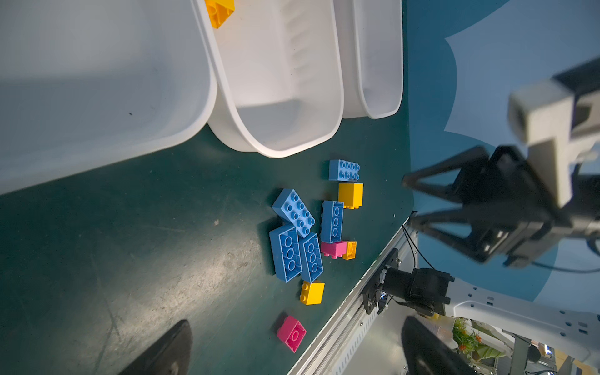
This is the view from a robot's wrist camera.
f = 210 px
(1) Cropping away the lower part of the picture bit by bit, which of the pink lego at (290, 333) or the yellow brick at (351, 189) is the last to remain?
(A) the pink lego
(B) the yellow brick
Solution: B
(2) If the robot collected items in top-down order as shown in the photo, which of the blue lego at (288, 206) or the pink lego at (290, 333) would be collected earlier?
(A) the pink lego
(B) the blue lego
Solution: B
